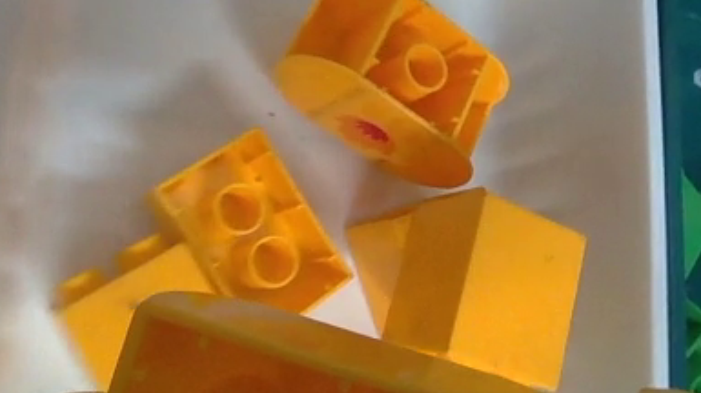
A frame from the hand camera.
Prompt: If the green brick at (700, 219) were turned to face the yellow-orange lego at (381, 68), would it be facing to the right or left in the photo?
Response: Left.

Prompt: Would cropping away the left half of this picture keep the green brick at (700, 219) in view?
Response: Yes.

